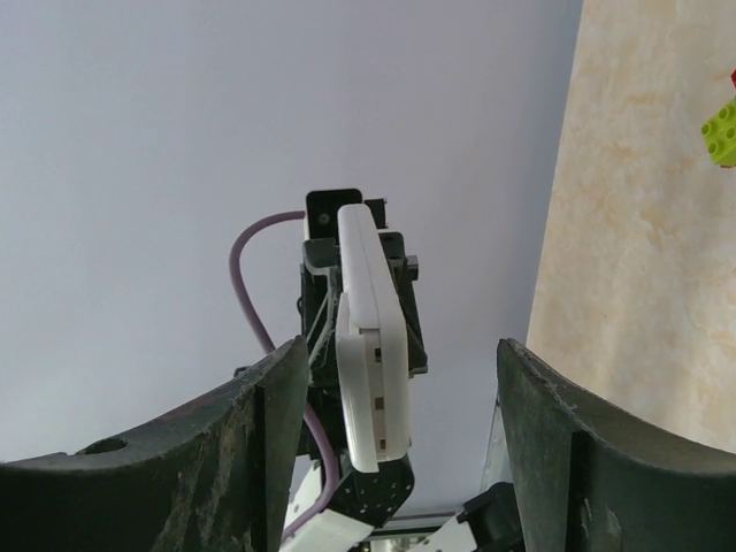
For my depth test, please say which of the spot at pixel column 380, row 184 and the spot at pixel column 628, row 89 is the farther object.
the spot at pixel column 380, row 184
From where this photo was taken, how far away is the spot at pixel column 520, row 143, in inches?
roughly 26.0 inches
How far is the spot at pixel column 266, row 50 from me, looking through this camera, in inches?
roughly 23.4 inches
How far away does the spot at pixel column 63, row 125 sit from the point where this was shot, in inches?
roughly 23.5 inches
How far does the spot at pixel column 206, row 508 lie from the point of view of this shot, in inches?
roughly 2.9 inches
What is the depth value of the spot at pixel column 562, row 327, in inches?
roughly 23.7 inches
